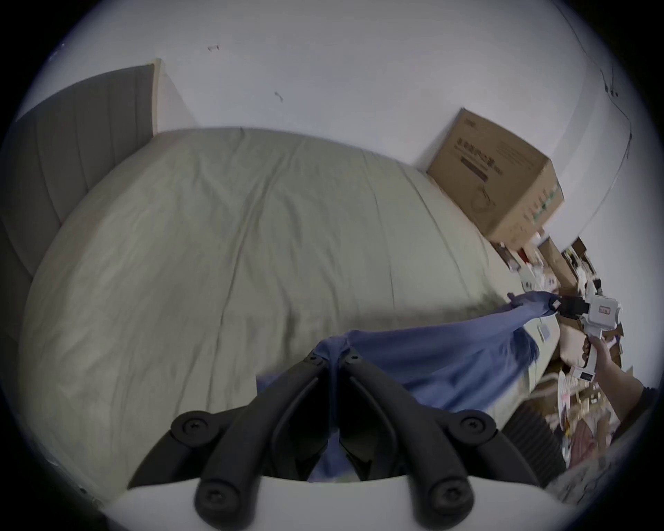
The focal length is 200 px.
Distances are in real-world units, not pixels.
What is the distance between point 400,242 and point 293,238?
0.237 meters

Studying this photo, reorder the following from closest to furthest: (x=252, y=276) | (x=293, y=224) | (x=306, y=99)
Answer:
(x=252, y=276)
(x=293, y=224)
(x=306, y=99)

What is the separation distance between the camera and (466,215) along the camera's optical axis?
2.593 ft

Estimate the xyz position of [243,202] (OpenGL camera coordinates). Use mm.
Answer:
(-175, 127, -351)

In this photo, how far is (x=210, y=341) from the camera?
188 millimetres

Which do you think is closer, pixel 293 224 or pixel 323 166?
pixel 293 224

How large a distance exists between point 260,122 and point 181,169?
50.7cm

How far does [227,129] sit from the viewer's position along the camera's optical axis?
63.3 centimetres

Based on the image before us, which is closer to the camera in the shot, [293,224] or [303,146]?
[293,224]

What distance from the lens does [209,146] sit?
48.8cm

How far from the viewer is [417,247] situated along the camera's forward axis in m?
0.434

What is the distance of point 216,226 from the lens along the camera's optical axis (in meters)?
0.292

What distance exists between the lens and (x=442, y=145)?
896mm

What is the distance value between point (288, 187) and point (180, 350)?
38.9 cm

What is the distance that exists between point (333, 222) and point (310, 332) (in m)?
0.232

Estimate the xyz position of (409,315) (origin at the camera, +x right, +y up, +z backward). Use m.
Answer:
(0.126, -0.080, -0.300)

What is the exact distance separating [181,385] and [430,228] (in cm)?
63.5

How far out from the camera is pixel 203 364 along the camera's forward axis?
0.169 metres

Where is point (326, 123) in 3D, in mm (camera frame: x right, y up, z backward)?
(-29, 662, -754)

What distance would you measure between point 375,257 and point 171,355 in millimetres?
351

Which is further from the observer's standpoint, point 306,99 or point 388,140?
point 388,140

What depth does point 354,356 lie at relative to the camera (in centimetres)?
8.9

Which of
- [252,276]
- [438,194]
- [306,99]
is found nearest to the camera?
[252,276]
